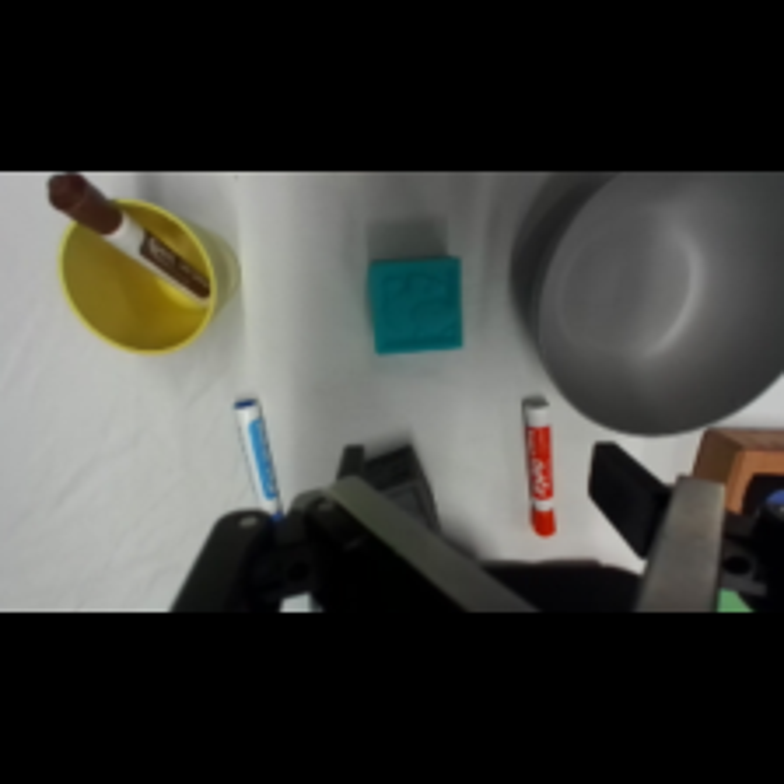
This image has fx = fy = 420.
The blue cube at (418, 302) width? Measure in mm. Looks like 54 millimeters.
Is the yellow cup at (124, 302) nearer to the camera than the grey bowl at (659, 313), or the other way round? The yellow cup is nearer.
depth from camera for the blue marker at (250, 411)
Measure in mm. The depth is 316 millimeters.
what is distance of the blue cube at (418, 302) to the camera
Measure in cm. Estimated at 25.9 centimeters.
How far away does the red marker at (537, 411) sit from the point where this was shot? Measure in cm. Roughly 32.7 centimeters from the viewpoint.
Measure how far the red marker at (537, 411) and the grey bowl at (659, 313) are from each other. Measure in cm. That's roughly 11.5 centimeters.
